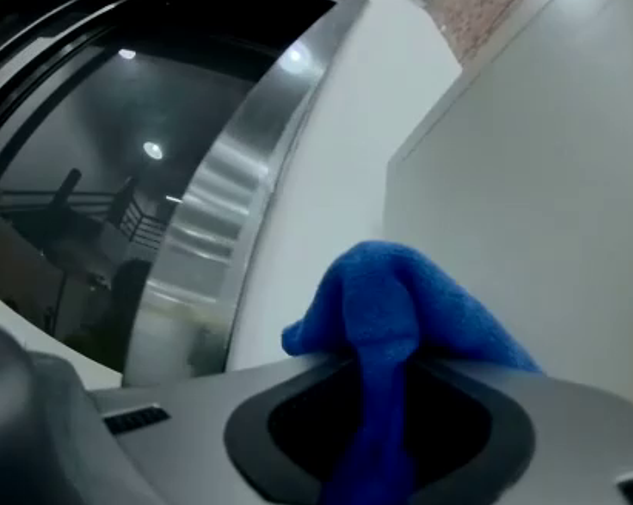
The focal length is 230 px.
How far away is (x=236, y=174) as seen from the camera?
217mm

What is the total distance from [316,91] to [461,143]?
0.859 feet

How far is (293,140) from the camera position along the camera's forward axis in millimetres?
255

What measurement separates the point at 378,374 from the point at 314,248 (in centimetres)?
15.2

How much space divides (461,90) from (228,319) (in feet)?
0.815

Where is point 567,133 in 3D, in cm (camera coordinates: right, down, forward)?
(9.6, -4.7, 5.0)

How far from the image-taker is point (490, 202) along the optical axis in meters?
0.090

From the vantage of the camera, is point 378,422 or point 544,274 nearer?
point 544,274

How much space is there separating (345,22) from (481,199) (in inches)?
25.64

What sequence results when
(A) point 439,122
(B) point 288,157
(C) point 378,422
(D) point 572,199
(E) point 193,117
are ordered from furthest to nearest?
1. (E) point 193,117
2. (B) point 288,157
3. (A) point 439,122
4. (C) point 378,422
5. (D) point 572,199

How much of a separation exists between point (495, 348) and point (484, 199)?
7.3cm

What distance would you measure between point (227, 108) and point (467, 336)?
67.2 centimetres

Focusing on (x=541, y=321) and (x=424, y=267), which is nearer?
(x=541, y=321)

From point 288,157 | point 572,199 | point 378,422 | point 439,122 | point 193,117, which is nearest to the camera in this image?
point 572,199

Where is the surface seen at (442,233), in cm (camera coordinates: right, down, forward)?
(7.4, -1.1, 12.4)

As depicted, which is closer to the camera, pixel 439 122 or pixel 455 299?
pixel 455 299

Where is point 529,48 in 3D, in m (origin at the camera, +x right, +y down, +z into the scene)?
(0.111, -0.117, 0.065)

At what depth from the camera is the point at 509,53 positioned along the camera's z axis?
0.263 feet

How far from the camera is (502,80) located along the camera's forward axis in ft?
0.282

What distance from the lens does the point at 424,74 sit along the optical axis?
507 millimetres

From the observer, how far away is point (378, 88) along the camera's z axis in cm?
38.0

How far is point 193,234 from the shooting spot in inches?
7.45

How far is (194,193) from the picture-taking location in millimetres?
201
